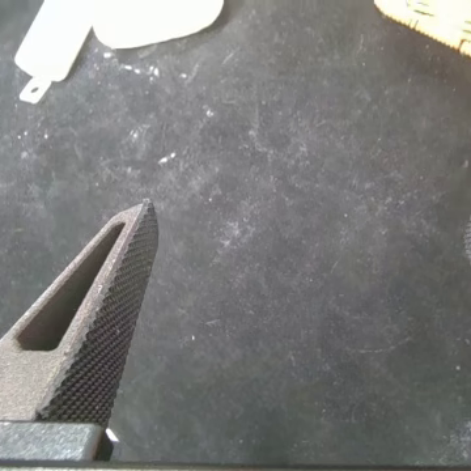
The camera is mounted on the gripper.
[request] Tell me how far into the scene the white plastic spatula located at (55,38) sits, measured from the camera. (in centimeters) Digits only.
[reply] 29.1
